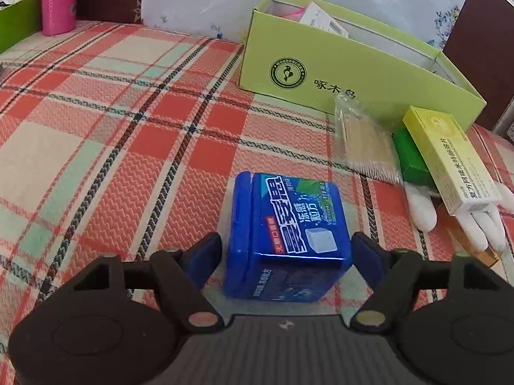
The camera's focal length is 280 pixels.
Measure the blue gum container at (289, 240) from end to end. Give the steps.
Real size ≈ 6.4 cm
Edge pixels: (285, 301), (297, 177)
Size in pixels = √((297 − 285)² + (301 − 177)²) = 125 px
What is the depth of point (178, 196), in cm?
18.1
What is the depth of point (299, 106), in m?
0.29
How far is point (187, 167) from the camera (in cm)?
20.0
